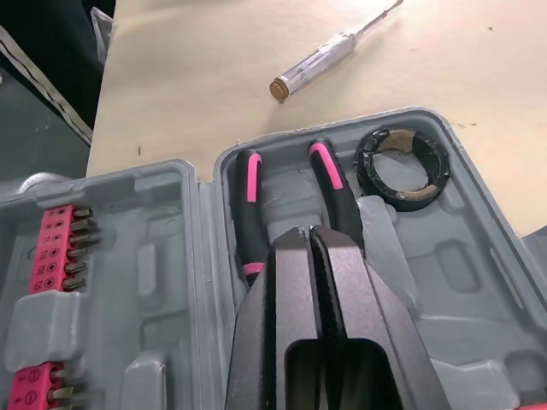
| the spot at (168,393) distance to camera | 5.1 inches |
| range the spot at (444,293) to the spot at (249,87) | 6.9 inches |
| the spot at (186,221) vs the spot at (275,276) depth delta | 3.4 inches |
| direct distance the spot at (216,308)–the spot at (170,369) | 1.2 inches |
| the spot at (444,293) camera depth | 5.6 inches |
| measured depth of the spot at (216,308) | 5.6 inches |
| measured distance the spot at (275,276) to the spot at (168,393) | 3.8 inches |
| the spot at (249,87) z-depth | 9.2 inches |
